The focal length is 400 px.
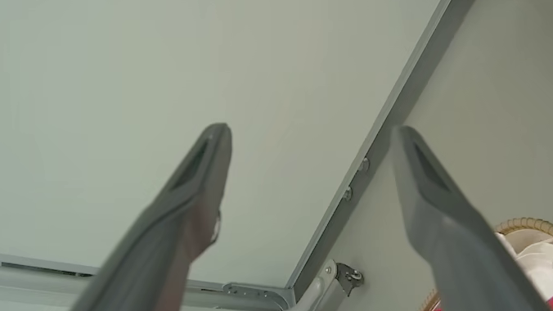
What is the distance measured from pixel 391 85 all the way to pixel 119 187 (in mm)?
579

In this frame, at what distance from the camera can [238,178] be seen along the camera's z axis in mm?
857

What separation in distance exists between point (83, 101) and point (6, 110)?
0.418ft

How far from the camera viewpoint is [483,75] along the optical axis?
0.662m

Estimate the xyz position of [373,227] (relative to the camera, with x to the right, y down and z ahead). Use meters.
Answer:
(0.212, 0.155, 0.893)

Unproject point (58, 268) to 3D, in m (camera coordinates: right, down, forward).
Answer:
(-0.472, 0.244, 0.928)

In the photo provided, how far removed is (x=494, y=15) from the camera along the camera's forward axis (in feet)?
2.156

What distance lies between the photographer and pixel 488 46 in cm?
65.7

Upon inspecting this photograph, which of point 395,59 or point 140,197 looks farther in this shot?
point 140,197

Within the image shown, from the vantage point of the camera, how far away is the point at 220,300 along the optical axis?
1.012 metres

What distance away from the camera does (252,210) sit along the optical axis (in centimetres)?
92.1

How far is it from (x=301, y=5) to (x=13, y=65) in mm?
487

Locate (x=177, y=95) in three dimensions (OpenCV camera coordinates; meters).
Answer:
(-0.180, -0.110, 0.741)

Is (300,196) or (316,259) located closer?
(300,196)

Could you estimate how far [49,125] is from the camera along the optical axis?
0.735m

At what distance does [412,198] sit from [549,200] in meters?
0.544

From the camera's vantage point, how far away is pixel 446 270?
7.7 cm

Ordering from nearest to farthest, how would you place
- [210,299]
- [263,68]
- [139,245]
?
1. [139,245]
2. [263,68]
3. [210,299]

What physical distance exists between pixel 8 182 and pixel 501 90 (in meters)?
0.895

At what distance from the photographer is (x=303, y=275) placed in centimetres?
109.8

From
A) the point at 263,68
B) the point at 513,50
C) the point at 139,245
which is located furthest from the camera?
the point at 263,68

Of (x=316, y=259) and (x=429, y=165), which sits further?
(x=316, y=259)

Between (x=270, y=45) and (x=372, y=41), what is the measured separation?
191mm
